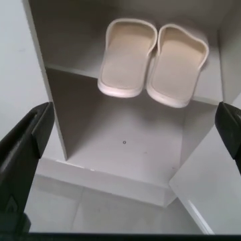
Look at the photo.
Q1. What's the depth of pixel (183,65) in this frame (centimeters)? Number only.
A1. 36

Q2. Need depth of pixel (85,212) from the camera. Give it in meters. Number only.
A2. 0.59

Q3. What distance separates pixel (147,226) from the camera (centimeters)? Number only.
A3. 58

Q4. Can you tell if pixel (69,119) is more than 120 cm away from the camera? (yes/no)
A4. No

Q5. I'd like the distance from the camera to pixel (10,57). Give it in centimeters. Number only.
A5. 29

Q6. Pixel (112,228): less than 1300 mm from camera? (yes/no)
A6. Yes

